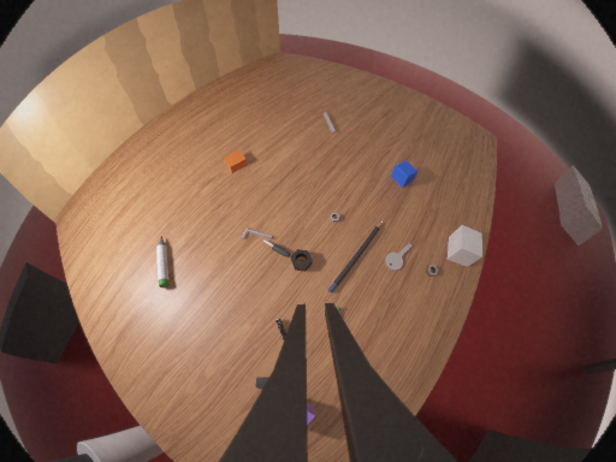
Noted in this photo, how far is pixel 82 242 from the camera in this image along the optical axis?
12.53 inches

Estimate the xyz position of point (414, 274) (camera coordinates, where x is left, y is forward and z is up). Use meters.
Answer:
(-0.154, 0.294, -0.064)

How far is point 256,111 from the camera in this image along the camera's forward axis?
48.8 centimetres

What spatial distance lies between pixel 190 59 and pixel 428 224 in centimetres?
80.3

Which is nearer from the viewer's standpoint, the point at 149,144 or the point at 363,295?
the point at 363,295

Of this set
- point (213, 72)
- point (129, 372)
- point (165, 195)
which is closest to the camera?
point (129, 372)

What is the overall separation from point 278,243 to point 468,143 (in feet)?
1.781

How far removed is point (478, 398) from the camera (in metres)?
0.809

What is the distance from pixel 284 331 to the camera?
0.255m

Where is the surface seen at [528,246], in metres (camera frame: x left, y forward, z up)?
(-1.976, 1.290, -0.135)

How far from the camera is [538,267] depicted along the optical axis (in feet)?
3.898

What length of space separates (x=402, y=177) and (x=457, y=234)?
134 mm

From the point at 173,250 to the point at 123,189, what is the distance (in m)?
0.254

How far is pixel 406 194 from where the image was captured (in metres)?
0.362

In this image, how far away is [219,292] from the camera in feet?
0.931

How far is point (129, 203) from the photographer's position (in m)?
0.362

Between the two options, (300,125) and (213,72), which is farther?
(213,72)
